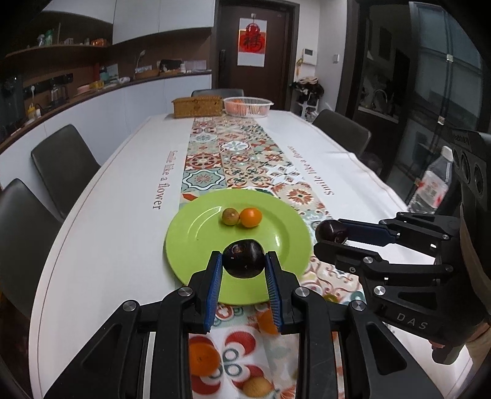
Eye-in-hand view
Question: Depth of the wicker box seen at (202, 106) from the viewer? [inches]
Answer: About 32.1 inches

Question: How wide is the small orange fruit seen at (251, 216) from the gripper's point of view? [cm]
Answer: About 3.5 centimeters

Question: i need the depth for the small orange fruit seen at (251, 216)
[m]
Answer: About 0.291 meters

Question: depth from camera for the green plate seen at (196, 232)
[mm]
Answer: About 287 millimeters

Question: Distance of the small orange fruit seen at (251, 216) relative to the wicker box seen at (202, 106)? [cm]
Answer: About 76.8 centimeters

